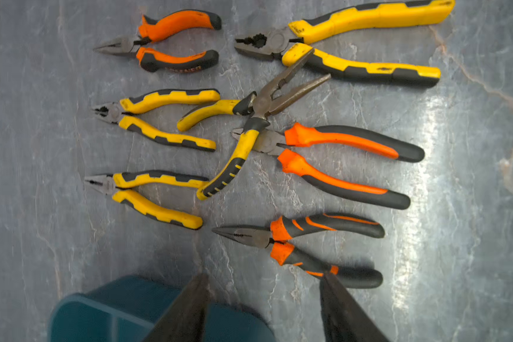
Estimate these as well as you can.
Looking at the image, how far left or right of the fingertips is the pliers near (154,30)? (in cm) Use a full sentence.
The off-center distance of the pliers near (154,30) from the gripper centerline is 11.5 cm left.

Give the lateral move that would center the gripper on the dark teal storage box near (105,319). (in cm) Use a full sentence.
The arm's lateral step to align the jaws with the dark teal storage box is 19.8 cm left.

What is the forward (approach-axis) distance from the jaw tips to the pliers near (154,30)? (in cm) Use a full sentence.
The axial distance from the jaws to the pliers near (154,30) is 19.6 cm.

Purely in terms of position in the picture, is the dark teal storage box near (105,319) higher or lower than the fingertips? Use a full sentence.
In the picture, the dark teal storage box near (105,319) appears lower than the fingertips.

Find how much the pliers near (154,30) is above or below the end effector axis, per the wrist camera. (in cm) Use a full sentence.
The tool-frame vertical offset from the gripper line to the pliers near (154,30) comes out to 11.9 cm up.

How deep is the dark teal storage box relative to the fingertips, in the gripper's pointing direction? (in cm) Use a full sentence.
Along the gripper's pointing direction, the dark teal storage box lies ahead of the fingertips by 8.4 cm.

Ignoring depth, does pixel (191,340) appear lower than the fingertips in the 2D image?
Yes.

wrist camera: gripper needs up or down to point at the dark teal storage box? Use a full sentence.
In my own camera frame, to point at the dark teal storage box I have to go down.

